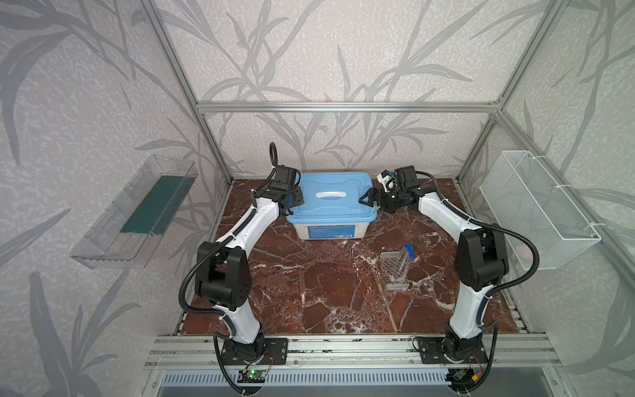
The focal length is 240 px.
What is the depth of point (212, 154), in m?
1.122
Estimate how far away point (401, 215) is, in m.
1.097
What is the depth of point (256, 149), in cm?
114.9
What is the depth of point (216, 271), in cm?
50.4
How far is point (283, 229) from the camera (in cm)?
105.3
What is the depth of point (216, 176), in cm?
118.0
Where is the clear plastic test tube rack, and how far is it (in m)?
(396, 267), 0.911 m
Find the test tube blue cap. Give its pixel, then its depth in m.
(409, 249), 0.804 m
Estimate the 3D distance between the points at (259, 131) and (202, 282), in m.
0.746
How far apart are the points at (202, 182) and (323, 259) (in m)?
0.619
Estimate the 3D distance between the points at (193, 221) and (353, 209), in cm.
65.3
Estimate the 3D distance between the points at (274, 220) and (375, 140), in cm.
68.4
